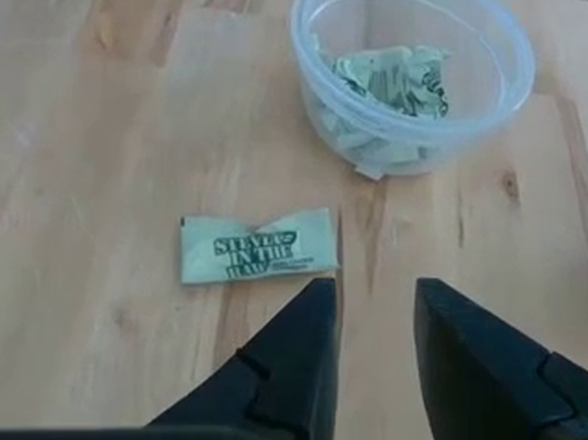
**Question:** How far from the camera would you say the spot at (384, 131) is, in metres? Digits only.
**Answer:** 0.230

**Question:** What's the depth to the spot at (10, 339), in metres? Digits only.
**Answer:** 0.211

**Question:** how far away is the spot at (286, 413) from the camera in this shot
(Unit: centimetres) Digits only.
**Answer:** 6.2

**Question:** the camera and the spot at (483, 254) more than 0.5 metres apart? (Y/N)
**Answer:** N

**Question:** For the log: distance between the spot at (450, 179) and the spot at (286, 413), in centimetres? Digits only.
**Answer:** 23.3

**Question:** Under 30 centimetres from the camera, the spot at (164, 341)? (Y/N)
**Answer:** Y

